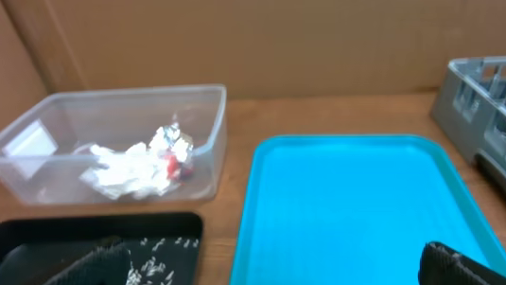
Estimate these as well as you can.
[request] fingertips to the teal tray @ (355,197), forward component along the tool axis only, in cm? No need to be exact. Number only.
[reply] 29
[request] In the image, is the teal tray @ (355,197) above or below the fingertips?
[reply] above
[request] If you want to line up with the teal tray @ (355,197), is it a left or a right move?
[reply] right
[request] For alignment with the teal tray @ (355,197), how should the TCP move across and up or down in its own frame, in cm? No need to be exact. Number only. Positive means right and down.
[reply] 11, 19
